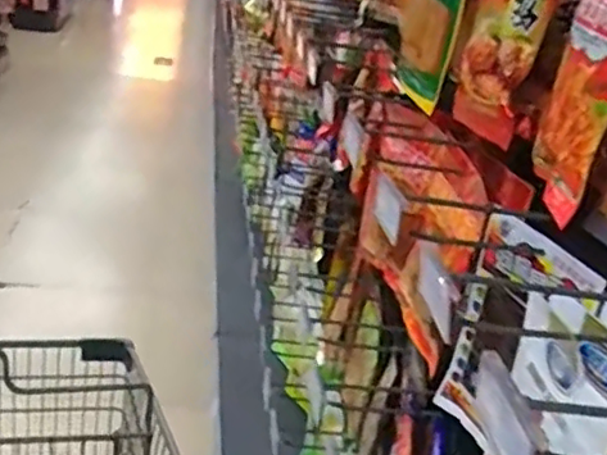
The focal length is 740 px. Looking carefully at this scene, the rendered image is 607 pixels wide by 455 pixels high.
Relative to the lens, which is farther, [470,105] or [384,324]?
[384,324]

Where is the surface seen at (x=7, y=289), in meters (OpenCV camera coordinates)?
(-1.029, 0.214, 2.526)

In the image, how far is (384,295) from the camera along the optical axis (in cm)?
122.8

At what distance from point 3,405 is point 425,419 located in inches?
27.22

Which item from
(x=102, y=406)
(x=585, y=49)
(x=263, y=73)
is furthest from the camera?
(x=263, y=73)

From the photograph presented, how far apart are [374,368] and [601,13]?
28.56 inches

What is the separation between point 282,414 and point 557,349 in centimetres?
95.2

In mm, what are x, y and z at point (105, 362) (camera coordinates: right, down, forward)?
(-331, 225, 1229)

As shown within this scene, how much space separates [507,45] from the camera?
781 millimetres

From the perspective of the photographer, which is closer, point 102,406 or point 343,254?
point 102,406

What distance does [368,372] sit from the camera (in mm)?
1221

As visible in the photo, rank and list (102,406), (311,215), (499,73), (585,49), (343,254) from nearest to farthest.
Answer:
(585,49)
(499,73)
(102,406)
(343,254)
(311,215)

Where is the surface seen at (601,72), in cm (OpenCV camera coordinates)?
(24.1, -12.6, 60.9)

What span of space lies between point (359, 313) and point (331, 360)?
0.457ft

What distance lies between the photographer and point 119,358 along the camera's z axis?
4.060 ft

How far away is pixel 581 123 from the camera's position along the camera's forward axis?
2.066 feet

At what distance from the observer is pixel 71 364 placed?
1211 millimetres

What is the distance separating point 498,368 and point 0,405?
3.323 feet

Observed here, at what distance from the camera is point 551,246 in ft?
2.429

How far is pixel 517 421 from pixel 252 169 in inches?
90.46

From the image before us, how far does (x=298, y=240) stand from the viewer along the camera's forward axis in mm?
1940

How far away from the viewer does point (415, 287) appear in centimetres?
107.9

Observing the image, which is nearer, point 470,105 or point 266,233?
point 470,105
